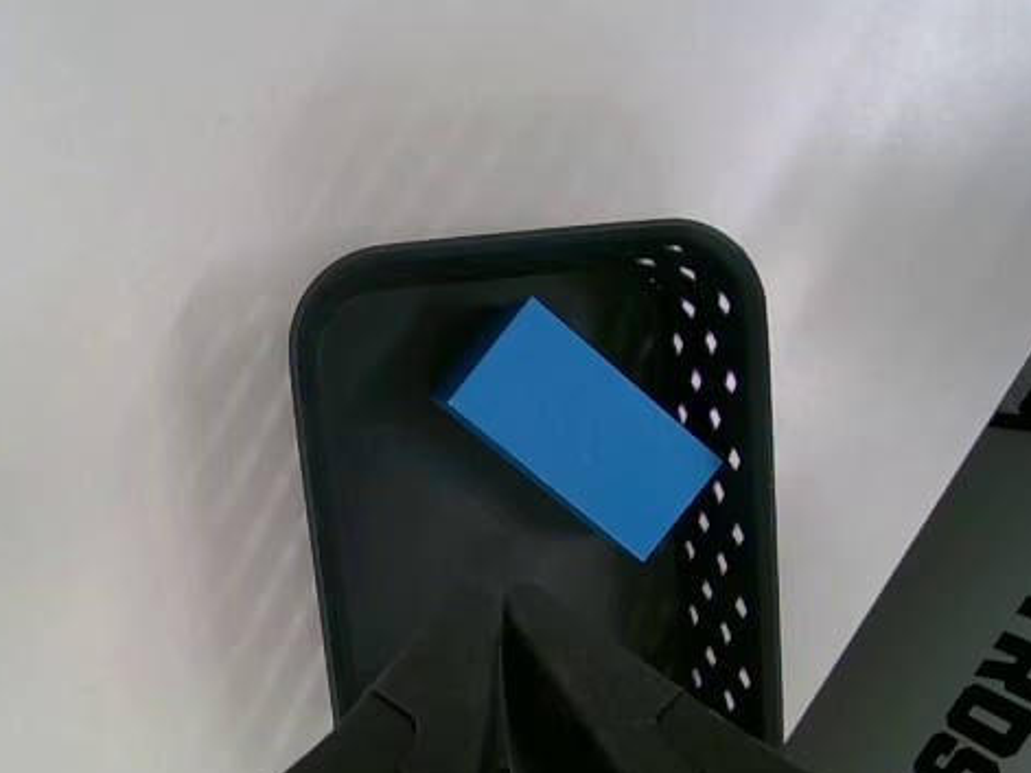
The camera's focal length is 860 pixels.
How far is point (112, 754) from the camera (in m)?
0.286
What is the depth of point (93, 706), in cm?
28.3
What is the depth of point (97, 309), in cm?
27.0
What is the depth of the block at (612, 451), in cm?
26.7
